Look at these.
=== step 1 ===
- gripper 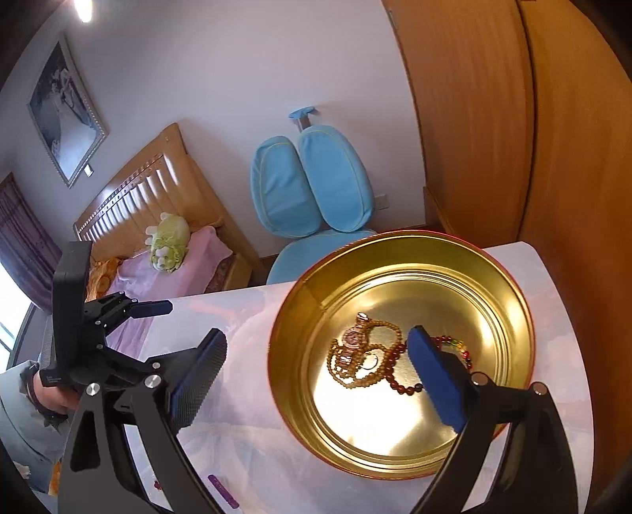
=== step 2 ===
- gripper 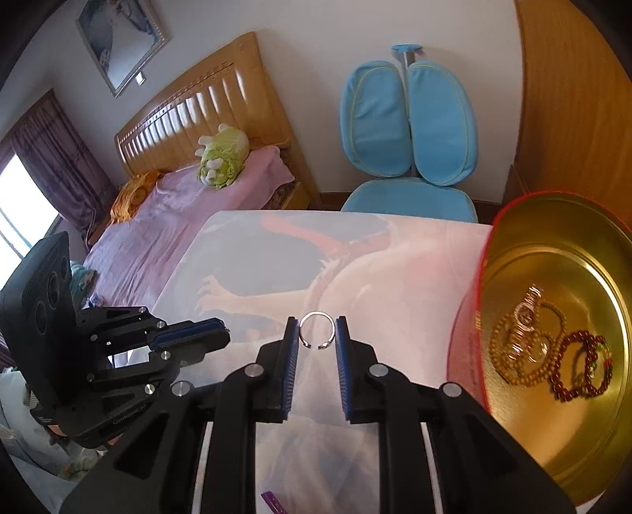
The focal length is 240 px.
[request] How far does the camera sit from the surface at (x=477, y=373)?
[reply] approx. 9.7cm
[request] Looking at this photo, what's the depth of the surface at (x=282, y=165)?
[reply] approx. 101.1cm
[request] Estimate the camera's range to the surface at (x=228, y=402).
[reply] approx. 6.1cm
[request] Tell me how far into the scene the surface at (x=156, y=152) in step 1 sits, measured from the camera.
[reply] approx. 95.1cm
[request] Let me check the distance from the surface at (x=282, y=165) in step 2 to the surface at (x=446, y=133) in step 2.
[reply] approx. 70.4cm
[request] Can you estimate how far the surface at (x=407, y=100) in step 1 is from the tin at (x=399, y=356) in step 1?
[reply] approx. 101.0cm
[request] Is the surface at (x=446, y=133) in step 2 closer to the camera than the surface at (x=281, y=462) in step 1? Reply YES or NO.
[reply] NO
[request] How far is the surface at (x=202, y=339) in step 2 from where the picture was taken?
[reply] approx. 14.6cm
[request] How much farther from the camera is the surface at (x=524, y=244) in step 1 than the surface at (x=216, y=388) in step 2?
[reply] 21.1cm
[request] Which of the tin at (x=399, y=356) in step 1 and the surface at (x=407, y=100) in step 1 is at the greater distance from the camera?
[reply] the surface at (x=407, y=100) in step 1
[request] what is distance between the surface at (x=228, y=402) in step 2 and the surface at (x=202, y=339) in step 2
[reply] approx. 10.1cm
